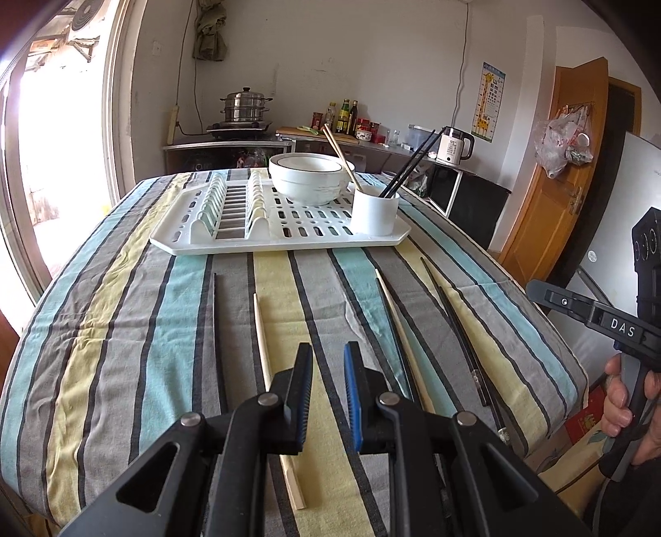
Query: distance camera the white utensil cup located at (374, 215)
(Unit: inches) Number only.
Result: 13.5
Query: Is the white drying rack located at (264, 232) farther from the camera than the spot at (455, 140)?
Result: no
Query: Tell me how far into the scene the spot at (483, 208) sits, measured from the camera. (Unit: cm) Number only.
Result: 166.8
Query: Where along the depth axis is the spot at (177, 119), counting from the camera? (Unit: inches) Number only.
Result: 40.4
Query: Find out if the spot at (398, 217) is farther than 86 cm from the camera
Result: no
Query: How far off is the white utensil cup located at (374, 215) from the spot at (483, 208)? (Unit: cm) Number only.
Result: 184.1
